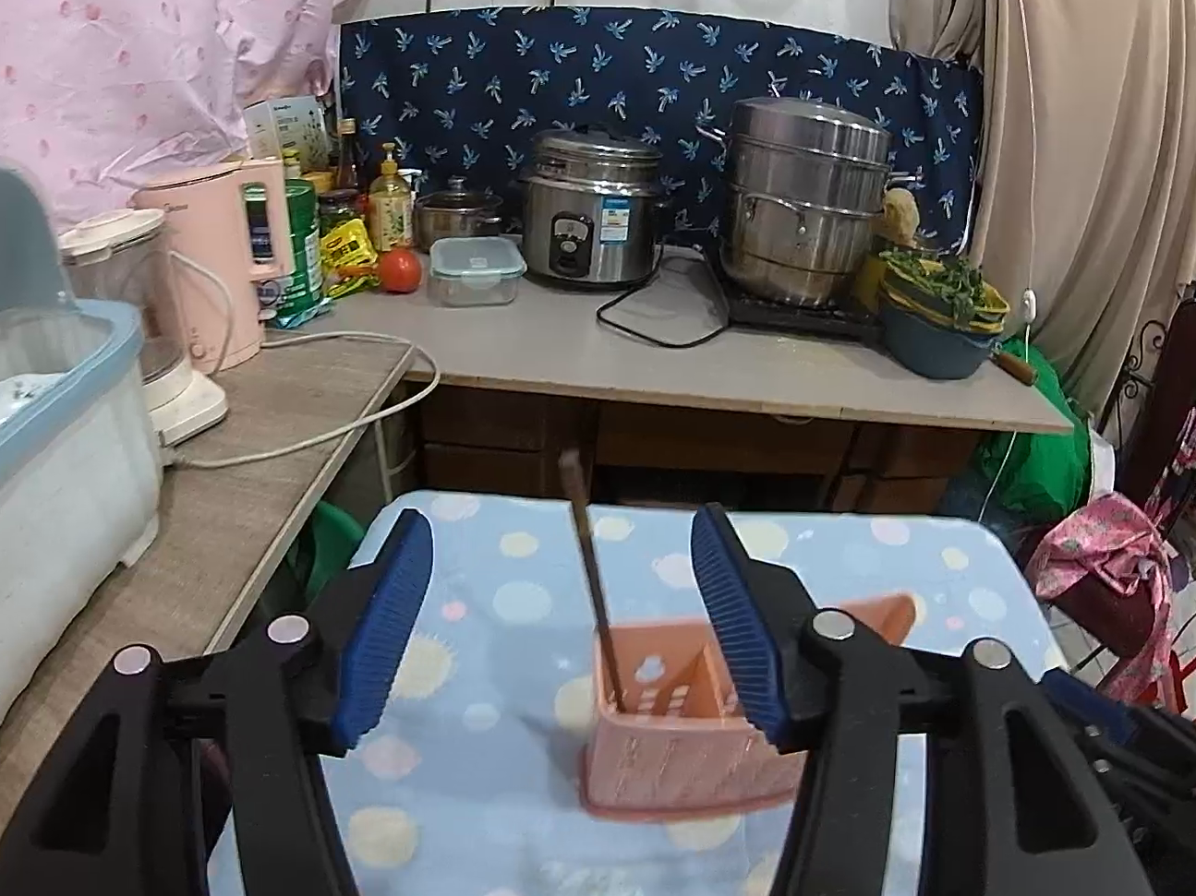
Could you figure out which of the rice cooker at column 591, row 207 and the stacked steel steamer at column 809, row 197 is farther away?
The rice cooker.
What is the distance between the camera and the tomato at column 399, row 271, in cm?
92.0 cm.
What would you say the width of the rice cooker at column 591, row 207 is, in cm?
23.3 cm.
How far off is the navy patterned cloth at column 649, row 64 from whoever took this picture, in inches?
40.4 in.
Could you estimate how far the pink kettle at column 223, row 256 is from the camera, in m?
0.582 m.
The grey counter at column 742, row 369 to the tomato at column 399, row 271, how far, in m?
0.569 m.
